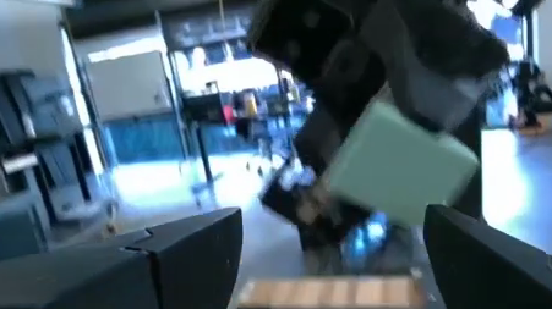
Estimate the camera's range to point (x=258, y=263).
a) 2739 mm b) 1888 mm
a) 2739 mm
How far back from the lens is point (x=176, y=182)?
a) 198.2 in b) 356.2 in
a) 198.2 in
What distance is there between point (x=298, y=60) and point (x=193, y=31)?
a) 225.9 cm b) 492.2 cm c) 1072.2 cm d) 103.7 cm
b) 492.2 cm
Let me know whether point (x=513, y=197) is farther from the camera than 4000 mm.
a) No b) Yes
a) No
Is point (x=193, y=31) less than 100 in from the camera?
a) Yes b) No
b) No
